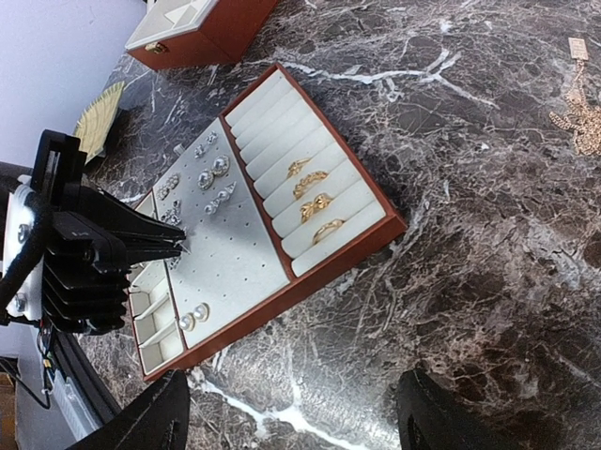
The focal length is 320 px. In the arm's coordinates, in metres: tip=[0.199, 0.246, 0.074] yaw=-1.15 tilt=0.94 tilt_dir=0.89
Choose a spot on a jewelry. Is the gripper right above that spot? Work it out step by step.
Jewelry: pixel (314, 177)
Where the gripper would land: (366, 368)
Offset right in the image ≈ -0.014 m
Offset up in the image ≈ 0.099 m
Image right, in the arm's axes = (cos(yaw), sin(yaw)) = (cos(-1.15), sin(-1.15)) = (0.408, -0.913)
Image up, in the arm's axes = (-sin(yaw), cos(yaw)) = (0.913, 0.408)
Move = offset right × image right + offset up × image up = -0.014 × (0.408, -0.913) + 0.099 × (0.913, 0.408) = (0.085, 0.053) m
Goal = tip + move = (0.199, 0.246) + (0.085, 0.053) = (0.284, 0.299) m
Length of the move = √(0.085² + 0.053²) = 0.100 m
Lined up (within 0.02 m)? 0.100 ≥ 0.02, so no
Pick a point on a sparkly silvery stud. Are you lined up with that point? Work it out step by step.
Sparkly silvery stud: pixel (205, 178)
Where the gripper would land: (366, 368)
Offset right in the image ≈ -0.097 m
Offset up in the image ≈ 0.123 m
Image right, in the arm's axes = (cos(yaw), sin(yaw)) = (cos(-1.15), sin(-1.15)) = (0.408, -0.913)
Image up, in the arm's axes = (-sin(yaw), cos(yaw)) = (0.913, 0.408)
Move = offset right × image right + offset up × image up = -0.097 × (0.408, -0.913) + 0.123 × (0.913, 0.408) = (0.073, 0.139) m
Goal = tip + move = (0.199, 0.246) + (0.073, 0.139) = (0.272, 0.385) m
Length of the move = √(0.073² + 0.139²) = 0.157 m
Lined up (within 0.02 m)? 0.157 ≥ 0.02, so no
